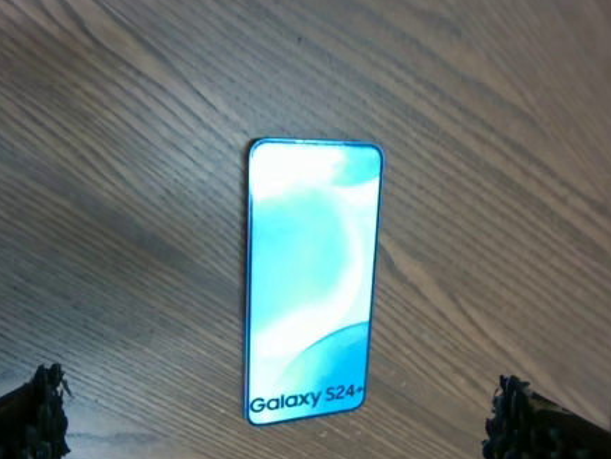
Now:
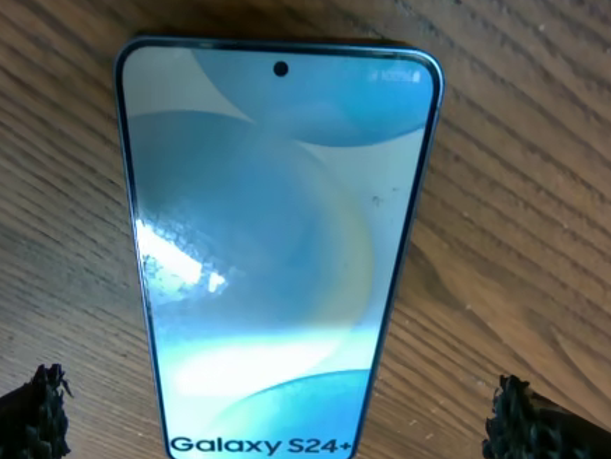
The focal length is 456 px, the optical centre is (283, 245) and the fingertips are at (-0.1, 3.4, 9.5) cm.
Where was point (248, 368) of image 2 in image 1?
[302, 330]
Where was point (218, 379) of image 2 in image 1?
[284, 342]
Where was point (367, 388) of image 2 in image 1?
[368, 338]
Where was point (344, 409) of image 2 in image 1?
[357, 356]
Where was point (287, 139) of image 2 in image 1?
[324, 185]
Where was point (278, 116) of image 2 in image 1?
[319, 174]
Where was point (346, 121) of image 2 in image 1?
[347, 175]
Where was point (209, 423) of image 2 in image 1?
[276, 382]
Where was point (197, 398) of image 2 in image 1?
[269, 360]
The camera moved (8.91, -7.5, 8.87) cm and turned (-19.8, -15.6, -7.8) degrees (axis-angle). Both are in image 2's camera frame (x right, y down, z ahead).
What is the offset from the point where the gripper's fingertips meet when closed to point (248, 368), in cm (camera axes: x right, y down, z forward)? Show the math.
In image 1: (302, 330)
Lens distortion: small
With the camera's turn undone = (302, 330) rotated by (19.8, 15.6, 7.8) degrees = (430, 181)
Shift in y = 181 - 368 = -187 px
Pixels from centre = 181 - 245 = -64 px
Depth = (focal length * move down - pixels from centre * move ahead) / shift = (456 * (-7.5) - (-64) * 8.87) / (-187) = (-3420 - (-567.68)) / (-187) = -2852.32 / (-187) = 15.3 cm
Right of the camera = (x - centre x) * depth / focal length = (248 - 283) * 15.3 / 456 = -1.2 cm
Down from the camera = (y - centre y) * depth / focal length = (368 - 245) * 15.3 / 456 = 4.1 cm
From the fingertips = (right, down, depth) - fingertips = (-1.2, 4.1, 15.3) - (-0.1, 3.4, 9.5) = (-1.1, 0.7, 5.8) cm
Is that point where the fingertips would close? no
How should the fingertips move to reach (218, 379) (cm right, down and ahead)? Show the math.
In image 1: (284, 342)
Lens distortion: small
With the camera's turn undone = (284, 342) rotated by (19.8, 15.6, 7.8) degrees = (409, 191)
Shift in x = 409 - 218 = 191 px
Pixels from centre = 409 - 283 = 126 px
Depth = (focal length * move right - pixels from centre * move ahead) / shift = (456 * 8.91 - 126 * 8.87) / 191 = (4062.96 - 1117.62) / 191 = 2945.34 / 191 = 15.4 cm
Right of the camera = (x - centre x) * depth / focal length = (218 - 283) * 15.4 / 456 = -2.2 cm
Down from the camera = (y - centre y) * depth / focal length = (379 - 245) * 15.4 / 456 = 4.5 cm
From the fingertips = (right, down, depth) - fingertips = (-2.2, 4.5, 15.4) - (-0.1, 3.4, 9.5) = (-2.1, 1.1, 5.9) cm
Is that point where the fingertips would close? no
